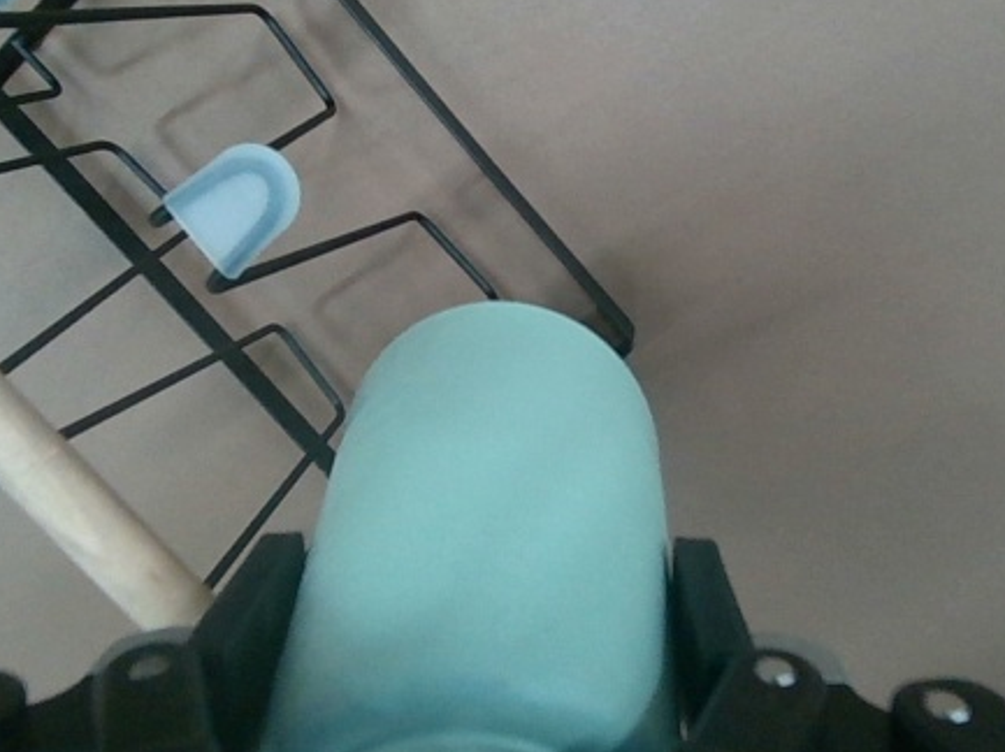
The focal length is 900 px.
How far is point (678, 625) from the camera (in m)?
0.136
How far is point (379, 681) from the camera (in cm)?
11.2
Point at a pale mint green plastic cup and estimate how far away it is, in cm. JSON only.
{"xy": [479, 551], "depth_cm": 12.4}
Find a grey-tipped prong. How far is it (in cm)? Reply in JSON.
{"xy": [233, 207], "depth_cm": 17.6}
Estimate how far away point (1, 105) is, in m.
0.329
